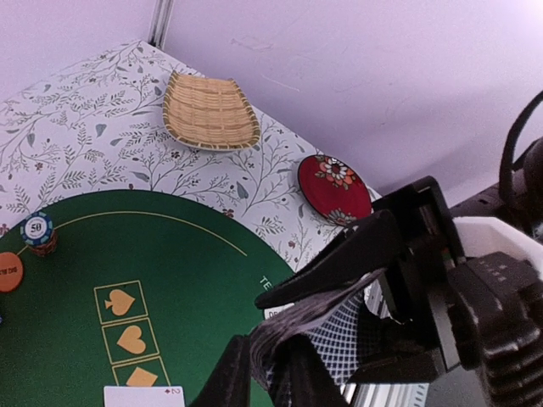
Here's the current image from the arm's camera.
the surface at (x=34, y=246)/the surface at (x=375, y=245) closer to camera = the surface at (x=375, y=245)
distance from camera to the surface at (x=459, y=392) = 37 cm
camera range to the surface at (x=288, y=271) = 39 cm
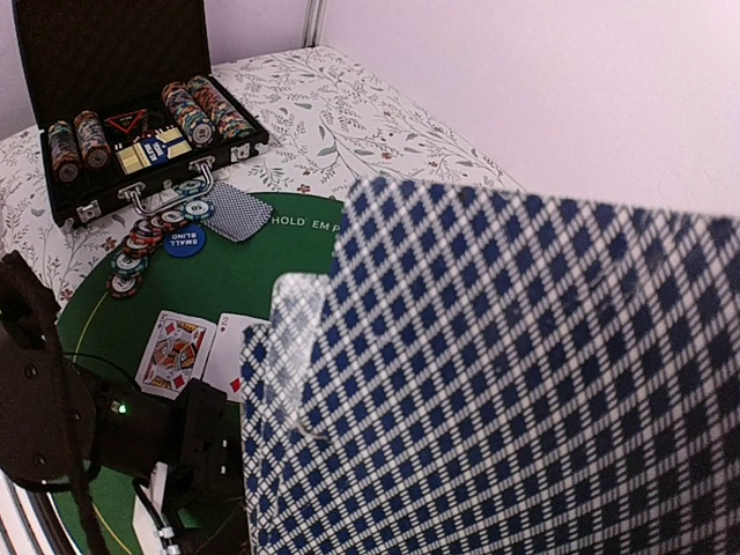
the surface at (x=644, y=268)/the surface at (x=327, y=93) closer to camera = the surface at (x=644, y=268)
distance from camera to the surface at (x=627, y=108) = 42 cm
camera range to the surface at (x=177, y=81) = 51 cm
